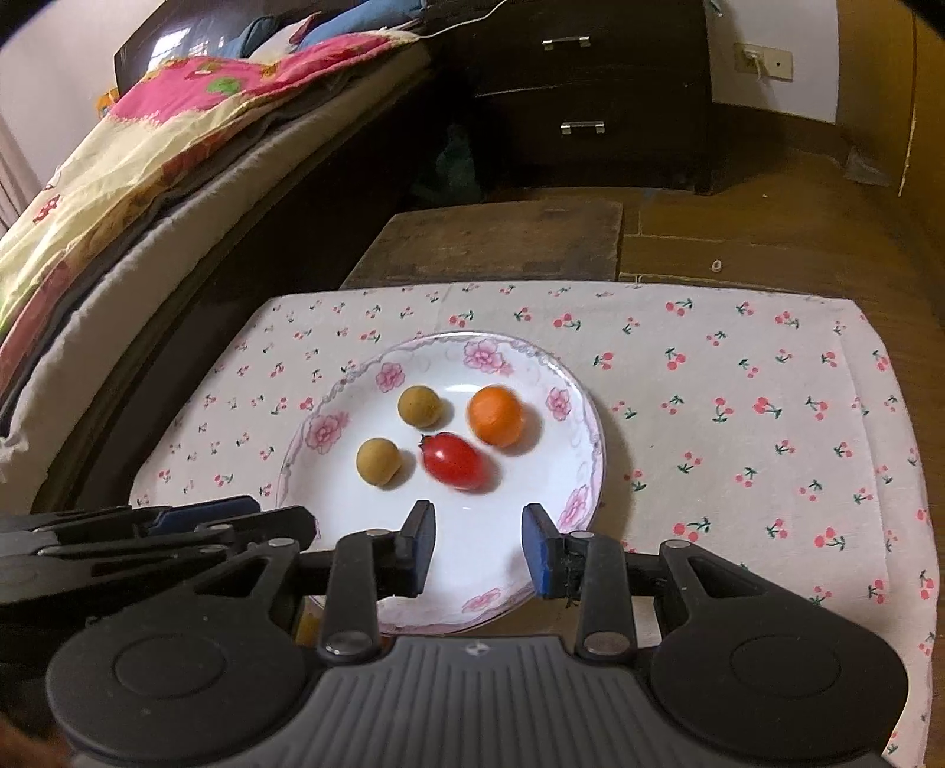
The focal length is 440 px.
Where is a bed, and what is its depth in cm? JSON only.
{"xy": [148, 148], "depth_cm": 37.5}
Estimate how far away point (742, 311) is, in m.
0.27
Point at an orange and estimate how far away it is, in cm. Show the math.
Pixel: (497, 415)
Opposite edges: (466, 407), (526, 425)
Size in pixels = √((526 - 466)² + (425 - 407)²) = 63 px
Actual size ≈ 3.5 cm
Distance from the camera = focal length · actual size / size in pixels = 440 · 3.5 / 63 = 24.4 cm
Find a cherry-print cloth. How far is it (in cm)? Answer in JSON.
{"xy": [739, 414], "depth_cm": 23.1}
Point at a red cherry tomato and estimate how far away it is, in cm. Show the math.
Pixel: (453, 461)
Opposite edges: (421, 445), (489, 479)
Size in pixels = √((489 - 421)² + (479 - 445)²) = 76 px
Actual size ≈ 4.2 cm
Distance from the camera = focal length · actual size / size in pixels = 440 · 4.2 / 76 = 24.3 cm
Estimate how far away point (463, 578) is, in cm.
21.7
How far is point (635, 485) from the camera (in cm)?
22.8
